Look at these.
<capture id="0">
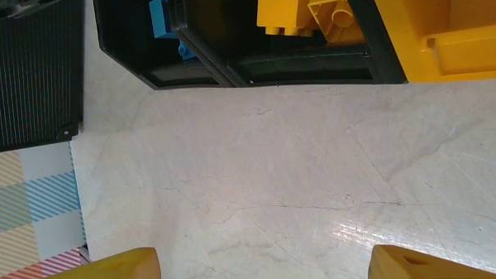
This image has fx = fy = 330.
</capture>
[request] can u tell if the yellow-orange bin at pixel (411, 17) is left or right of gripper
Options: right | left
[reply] right
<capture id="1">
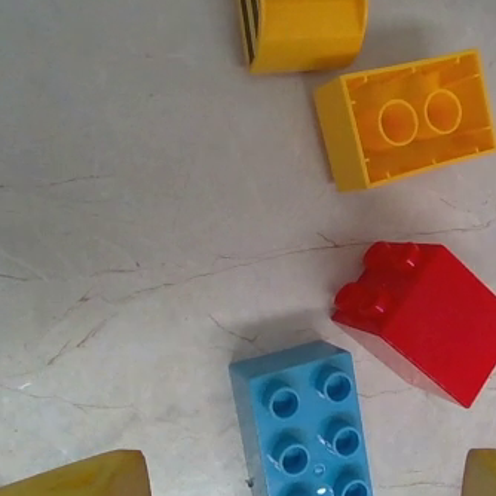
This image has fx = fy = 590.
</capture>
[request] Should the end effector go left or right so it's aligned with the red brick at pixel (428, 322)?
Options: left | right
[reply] right
